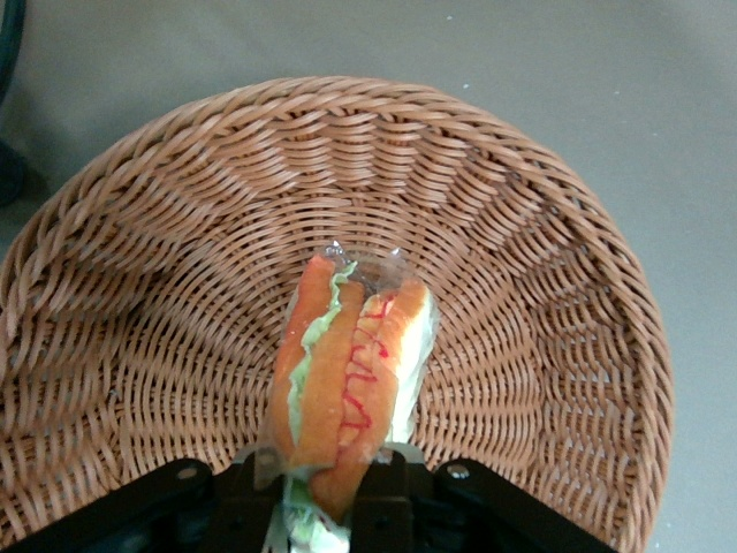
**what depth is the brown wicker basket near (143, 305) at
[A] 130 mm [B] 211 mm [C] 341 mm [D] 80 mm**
B

